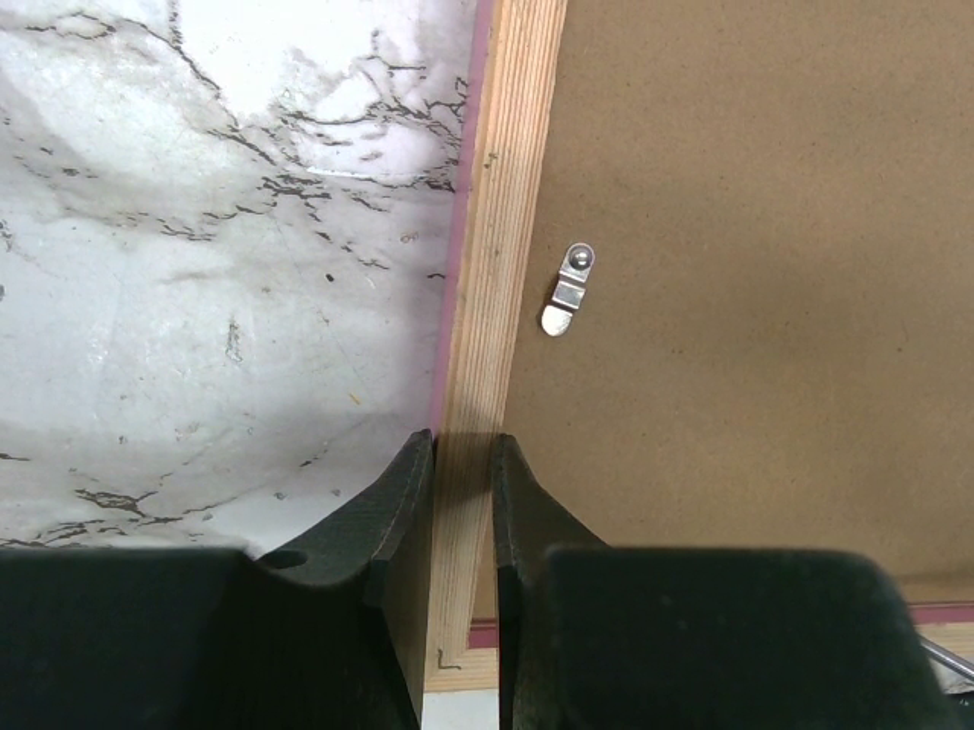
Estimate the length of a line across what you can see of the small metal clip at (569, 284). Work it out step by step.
True size ~ 2.5 cm
Opposite edges: (550, 335), (586, 243)
Size in pixels = sqrt((586 - 550)**2 + (335 - 243)**2) = 99 px
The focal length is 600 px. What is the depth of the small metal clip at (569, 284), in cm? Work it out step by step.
Depth = focal length * true size / size in pixels = 600 * 2.5 / 99 = 15.2 cm
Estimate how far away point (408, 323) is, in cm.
15.4
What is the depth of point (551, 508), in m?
0.096
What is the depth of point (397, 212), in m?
0.144
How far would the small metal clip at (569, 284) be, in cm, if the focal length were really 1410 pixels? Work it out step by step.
Depth = focal length * true size / size in pixels = 1410 * 2.5 / 99 = 35.6 cm
